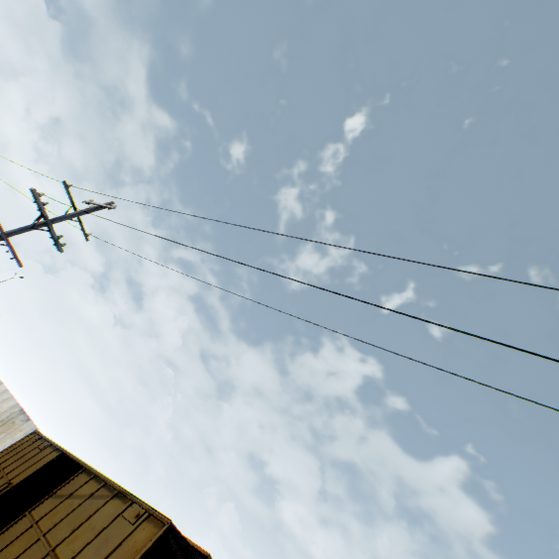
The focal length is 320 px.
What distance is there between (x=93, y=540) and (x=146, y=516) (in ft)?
3.95

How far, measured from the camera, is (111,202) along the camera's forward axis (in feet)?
41.9

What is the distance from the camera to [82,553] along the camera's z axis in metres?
6.09

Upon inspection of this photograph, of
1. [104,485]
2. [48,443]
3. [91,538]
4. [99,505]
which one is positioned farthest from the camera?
[48,443]

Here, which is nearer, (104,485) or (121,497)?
(121,497)

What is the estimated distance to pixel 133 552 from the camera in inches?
224

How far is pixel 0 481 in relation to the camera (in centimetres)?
1061

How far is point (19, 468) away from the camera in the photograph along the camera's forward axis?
11072mm

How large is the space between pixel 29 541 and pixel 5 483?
191 inches

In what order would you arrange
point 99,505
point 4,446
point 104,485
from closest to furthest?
point 99,505 → point 104,485 → point 4,446

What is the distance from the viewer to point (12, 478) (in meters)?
10.4

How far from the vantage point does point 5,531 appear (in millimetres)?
7675

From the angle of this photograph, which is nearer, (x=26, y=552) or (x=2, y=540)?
(x=26, y=552)

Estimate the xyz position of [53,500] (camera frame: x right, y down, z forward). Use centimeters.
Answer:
(-636, 615, 831)

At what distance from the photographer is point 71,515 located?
7.36 m

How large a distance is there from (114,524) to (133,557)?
1.36 meters

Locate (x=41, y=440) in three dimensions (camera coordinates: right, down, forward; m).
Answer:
(-10.36, 6.95, 12.95)

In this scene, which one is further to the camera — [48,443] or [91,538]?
[48,443]

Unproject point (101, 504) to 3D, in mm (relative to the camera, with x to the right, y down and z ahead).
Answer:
(-4363, 5474, 7284)

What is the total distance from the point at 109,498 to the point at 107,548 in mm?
1633

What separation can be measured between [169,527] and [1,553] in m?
4.69

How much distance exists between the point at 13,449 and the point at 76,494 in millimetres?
7912

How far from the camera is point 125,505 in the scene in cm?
695
